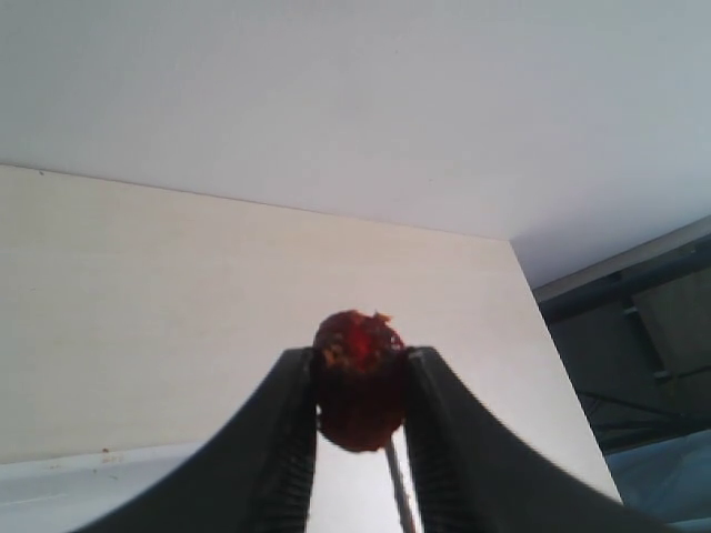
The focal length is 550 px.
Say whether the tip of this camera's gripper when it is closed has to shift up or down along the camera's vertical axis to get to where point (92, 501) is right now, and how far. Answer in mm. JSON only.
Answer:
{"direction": "down", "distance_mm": 88}

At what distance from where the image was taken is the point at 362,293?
1.594 feet

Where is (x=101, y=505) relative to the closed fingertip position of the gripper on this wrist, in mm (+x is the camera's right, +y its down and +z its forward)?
(-119, 91, 138)

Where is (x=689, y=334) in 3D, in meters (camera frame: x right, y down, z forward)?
(2.112, 0.586, 3.478)

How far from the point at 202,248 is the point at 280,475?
0.315 meters

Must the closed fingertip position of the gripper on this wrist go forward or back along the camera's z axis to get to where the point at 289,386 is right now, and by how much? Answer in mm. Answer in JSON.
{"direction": "back", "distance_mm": 24}

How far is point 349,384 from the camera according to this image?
0.366ft

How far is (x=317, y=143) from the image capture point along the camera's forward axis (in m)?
0.390

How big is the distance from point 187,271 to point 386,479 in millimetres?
209

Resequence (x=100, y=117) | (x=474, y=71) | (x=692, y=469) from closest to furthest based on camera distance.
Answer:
1. (x=100, y=117)
2. (x=474, y=71)
3. (x=692, y=469)

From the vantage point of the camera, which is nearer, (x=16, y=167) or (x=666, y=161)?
(x=16, y=167)

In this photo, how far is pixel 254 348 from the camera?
14.52 inches

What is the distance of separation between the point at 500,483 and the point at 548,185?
61.6 cm

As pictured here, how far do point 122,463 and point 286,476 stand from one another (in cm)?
22.8

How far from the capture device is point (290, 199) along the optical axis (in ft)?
1.485

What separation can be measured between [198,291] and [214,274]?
0.066ft

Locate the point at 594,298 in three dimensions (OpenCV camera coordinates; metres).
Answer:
(0.899, 0.210, 2.052)

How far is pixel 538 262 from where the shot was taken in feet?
3.371

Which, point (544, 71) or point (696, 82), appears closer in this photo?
point (544, 71)

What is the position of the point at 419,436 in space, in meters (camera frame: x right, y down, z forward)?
(0.012, 0.036, 0.101)

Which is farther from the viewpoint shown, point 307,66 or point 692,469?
point 692,469

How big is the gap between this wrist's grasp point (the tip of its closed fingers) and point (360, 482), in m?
0.297

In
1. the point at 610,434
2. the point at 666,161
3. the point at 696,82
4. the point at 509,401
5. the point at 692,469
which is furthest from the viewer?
the point at 610,434

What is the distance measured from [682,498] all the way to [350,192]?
1.898 m

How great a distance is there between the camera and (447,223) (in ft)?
2.104

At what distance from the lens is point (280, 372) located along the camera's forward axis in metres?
0.102

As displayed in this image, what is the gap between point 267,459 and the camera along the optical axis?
0.075 metres
